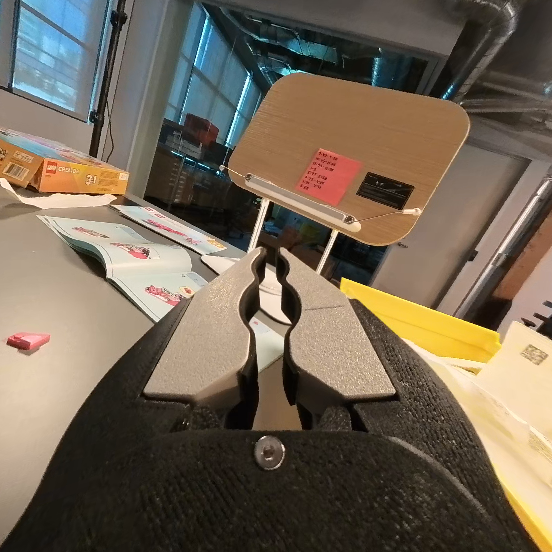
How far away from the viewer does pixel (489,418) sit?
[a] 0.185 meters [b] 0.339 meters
a

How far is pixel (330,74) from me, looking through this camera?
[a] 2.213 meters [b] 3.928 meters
b

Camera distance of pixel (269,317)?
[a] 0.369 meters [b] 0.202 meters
a

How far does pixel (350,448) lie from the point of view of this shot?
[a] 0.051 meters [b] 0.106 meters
a

